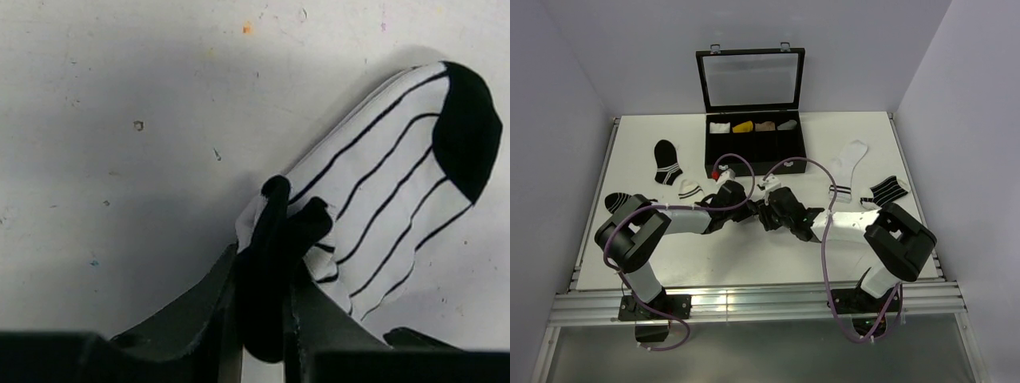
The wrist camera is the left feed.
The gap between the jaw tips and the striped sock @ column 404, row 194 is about 2.8 in.
